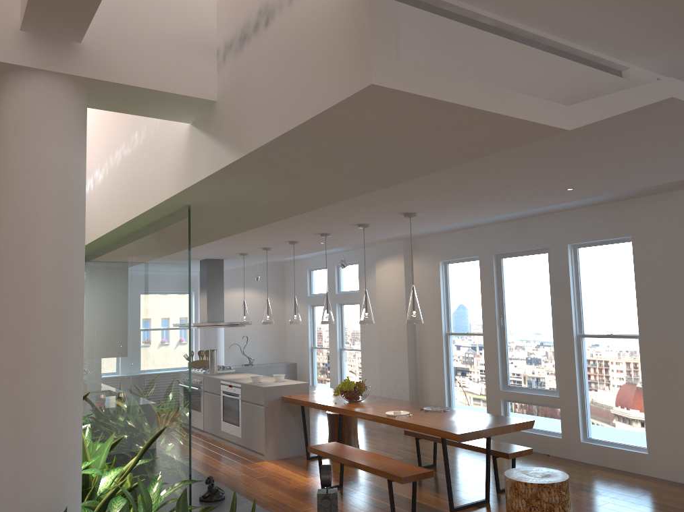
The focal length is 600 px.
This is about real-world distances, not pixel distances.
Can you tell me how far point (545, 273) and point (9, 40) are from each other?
601 centimetres

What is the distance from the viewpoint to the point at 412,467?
4.84m

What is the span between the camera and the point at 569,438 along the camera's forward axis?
6505mm

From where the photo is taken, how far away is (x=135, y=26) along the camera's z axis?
2439 mm

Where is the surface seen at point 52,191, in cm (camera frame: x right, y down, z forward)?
(-108, -24, 223)

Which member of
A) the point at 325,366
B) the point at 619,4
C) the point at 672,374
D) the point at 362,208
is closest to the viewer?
the point at 619,4

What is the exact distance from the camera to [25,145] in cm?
221

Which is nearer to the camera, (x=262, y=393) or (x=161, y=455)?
(x=161, y=455)

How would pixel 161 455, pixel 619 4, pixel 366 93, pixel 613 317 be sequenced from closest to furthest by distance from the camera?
pixel 366 93, pixel 619 4, pixel 161 455, pixel 613 317

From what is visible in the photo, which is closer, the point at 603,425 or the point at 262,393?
the point at 603,425

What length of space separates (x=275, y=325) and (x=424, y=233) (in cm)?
474

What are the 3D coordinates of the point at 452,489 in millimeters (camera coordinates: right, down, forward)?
(1021, 2154, 5523)

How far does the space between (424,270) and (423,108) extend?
679 cm

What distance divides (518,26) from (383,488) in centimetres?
455

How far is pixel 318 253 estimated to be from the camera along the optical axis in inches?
409

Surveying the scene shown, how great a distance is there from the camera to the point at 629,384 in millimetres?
6037

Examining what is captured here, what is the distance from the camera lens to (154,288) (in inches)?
150

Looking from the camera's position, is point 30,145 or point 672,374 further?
point 672,374

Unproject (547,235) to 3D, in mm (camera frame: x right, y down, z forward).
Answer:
(2342, -231, 6825)

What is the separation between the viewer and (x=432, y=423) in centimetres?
503

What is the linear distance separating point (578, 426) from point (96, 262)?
5146 millimetres

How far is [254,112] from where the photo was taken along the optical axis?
2286 millimetres

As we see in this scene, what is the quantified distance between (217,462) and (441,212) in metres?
3.86
